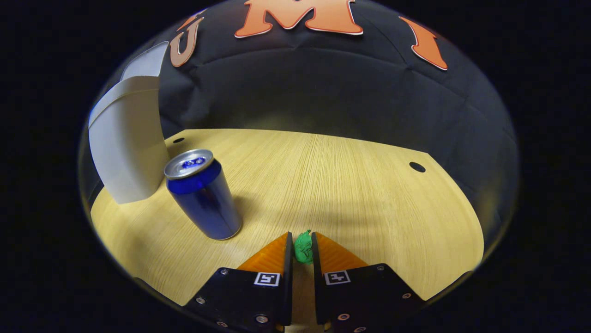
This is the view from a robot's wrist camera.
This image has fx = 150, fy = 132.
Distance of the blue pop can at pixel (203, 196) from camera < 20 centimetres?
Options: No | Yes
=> Yes
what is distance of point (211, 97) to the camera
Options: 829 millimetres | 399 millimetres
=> 399 millimetres
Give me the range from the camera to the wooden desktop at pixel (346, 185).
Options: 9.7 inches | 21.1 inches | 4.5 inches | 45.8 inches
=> 9.7 inches
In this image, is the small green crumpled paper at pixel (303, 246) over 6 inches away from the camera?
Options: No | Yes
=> No
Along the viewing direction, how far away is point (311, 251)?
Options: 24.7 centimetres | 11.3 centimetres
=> 11.3 centimetres
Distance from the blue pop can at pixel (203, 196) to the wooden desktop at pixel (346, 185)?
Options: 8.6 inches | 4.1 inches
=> 8.6 inches
